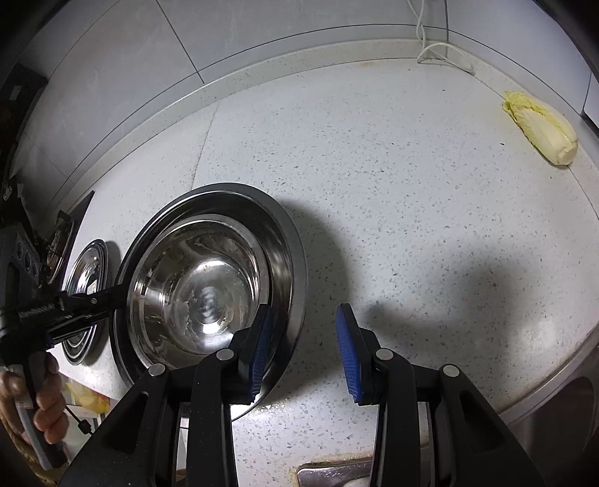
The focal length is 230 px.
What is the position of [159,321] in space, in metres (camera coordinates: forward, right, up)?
(0.159, -0.118, -0.058)

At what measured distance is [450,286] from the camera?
0.142 meters

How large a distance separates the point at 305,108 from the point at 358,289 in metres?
0.272

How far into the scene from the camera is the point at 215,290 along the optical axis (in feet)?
0.576

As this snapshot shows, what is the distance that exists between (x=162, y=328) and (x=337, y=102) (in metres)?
0.350

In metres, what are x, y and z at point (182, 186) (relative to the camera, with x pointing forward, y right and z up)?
(0.279, -0.163, 0.091)

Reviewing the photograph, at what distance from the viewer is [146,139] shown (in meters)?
0.440

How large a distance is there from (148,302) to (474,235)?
27.8 centimetres

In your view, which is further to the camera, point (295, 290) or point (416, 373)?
point (295, 290)

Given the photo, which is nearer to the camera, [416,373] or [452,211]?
[416,373]

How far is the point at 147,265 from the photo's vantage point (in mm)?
164

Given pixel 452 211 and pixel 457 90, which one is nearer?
pixel 452 211

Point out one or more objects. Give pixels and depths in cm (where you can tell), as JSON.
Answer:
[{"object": "pale yellow cabbage", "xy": [543, 127]}, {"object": "stove", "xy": [60, 232]}, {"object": "larger steel bowl", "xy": [288, 240], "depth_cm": 13.8}, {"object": "small steel bowl", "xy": [202, 289], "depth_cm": 17.8}]

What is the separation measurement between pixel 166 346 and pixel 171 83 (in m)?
0.525

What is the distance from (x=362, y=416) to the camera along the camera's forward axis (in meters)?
0.120

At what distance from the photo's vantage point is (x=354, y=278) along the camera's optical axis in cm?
16.6

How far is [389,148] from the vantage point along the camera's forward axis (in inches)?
8.47

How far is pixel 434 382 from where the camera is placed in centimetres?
6.4
